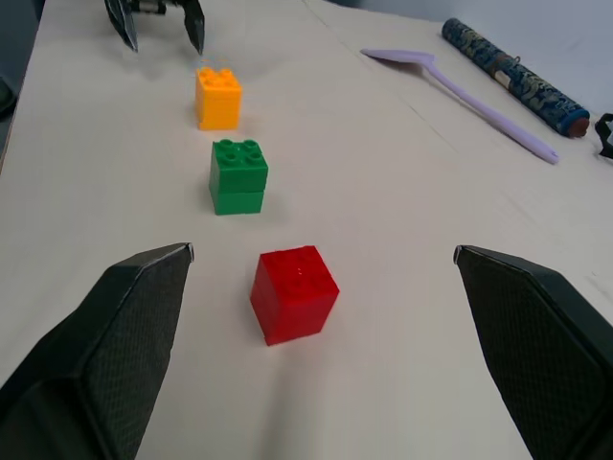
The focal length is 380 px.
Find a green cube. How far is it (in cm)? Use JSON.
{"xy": [238, 174], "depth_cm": 23.3}
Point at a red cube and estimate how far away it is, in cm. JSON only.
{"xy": [294, 292], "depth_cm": 17.5}
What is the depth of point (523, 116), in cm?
55.6
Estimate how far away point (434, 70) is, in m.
0.535
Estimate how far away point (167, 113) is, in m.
0.319
